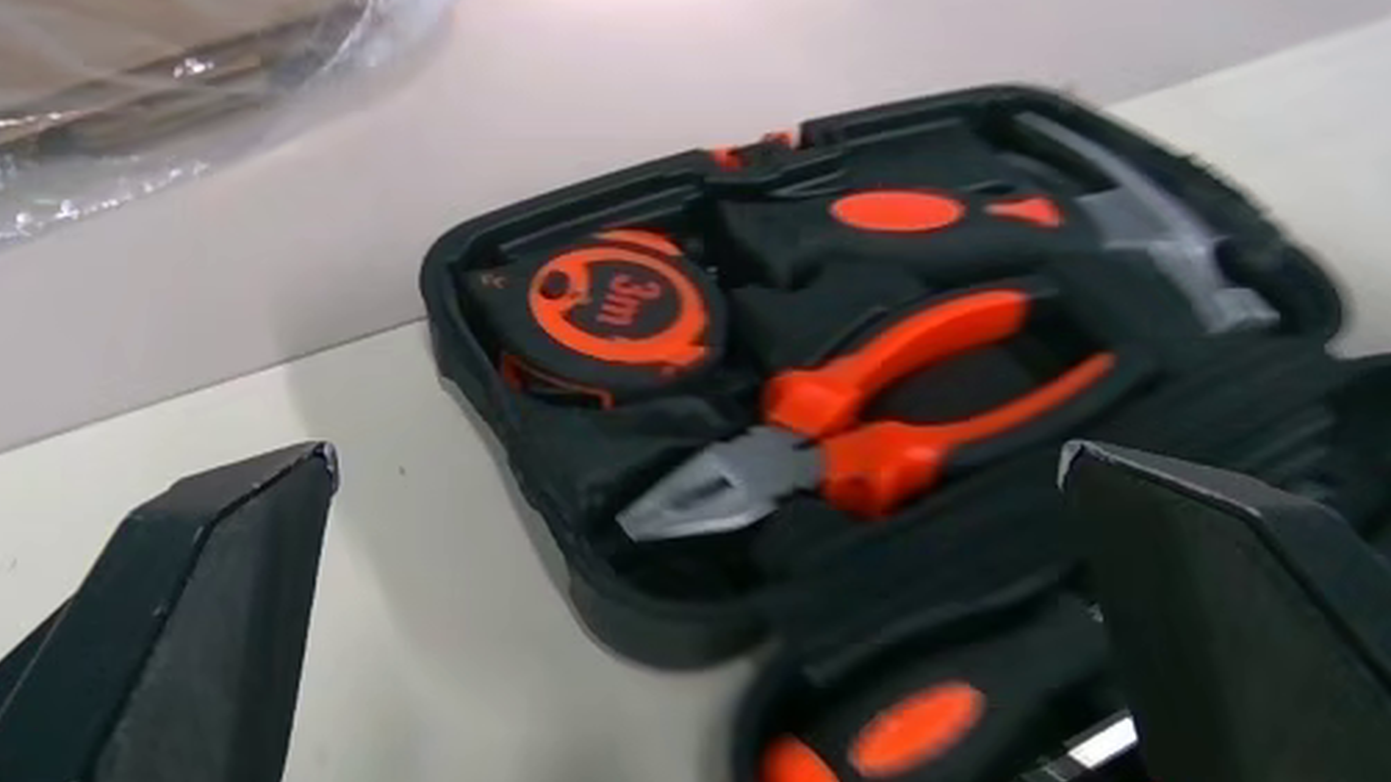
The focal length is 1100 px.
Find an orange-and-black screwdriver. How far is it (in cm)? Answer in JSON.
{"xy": [610, 317], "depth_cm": 27.6}
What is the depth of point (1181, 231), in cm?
33.2
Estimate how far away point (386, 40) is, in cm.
37.3
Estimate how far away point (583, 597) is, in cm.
23.3
